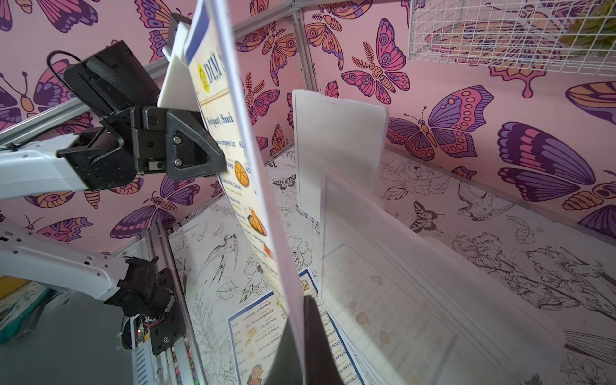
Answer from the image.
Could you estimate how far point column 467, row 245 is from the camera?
45.5cm.

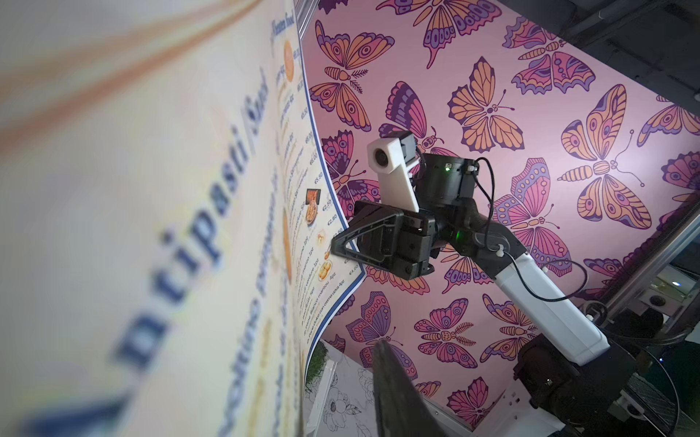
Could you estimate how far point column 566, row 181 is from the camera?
60.3cm.

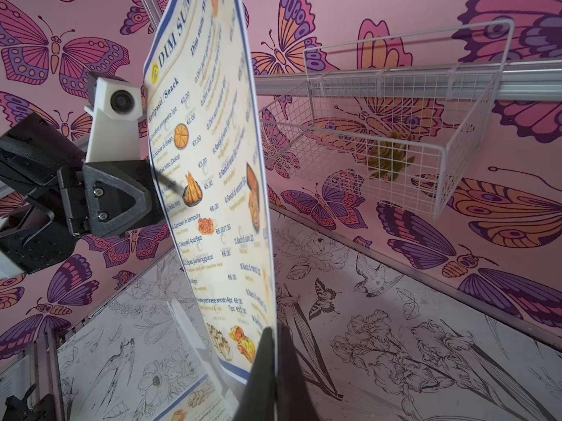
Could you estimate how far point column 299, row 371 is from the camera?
7.2cm.

